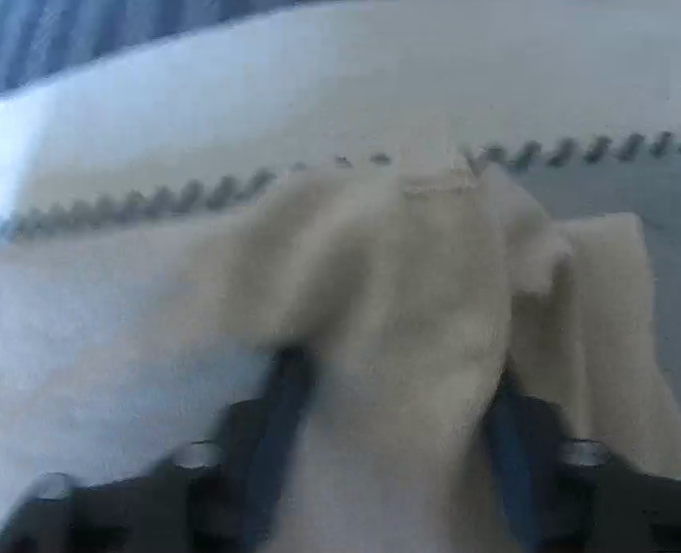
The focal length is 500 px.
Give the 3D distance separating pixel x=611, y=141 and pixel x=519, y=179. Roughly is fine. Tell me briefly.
Around 4 cm.
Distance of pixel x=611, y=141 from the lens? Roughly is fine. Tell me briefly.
Roughly 15 cm.
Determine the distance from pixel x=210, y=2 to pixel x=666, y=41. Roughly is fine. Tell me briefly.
About 19 cm, straight-line.
